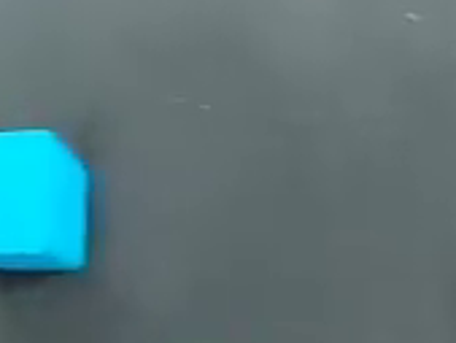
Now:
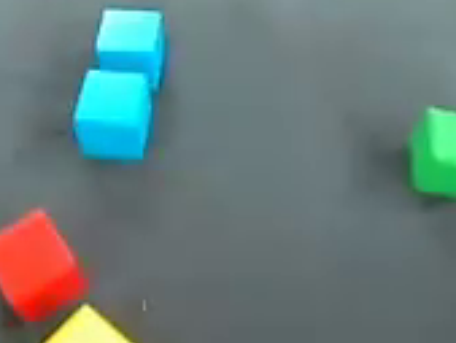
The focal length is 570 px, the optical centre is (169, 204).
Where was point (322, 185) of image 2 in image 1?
out of view
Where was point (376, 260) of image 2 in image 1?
out of view
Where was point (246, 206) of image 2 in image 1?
out of view
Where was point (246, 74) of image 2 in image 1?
[248, 204]
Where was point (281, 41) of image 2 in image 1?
[312, 109]
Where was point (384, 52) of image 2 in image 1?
out of view
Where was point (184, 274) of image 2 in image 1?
out of view
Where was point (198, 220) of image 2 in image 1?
out of view
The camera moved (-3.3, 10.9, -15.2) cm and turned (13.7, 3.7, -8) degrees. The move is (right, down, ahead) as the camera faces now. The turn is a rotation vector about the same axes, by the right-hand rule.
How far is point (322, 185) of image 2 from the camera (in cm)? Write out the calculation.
Same point in image 1: out of view, so can't triangulate
Depth: about 26.9 cm
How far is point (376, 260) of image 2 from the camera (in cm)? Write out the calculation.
Same point in image 1: out of view, so can't triangulate
Depth: about 24.9 cm
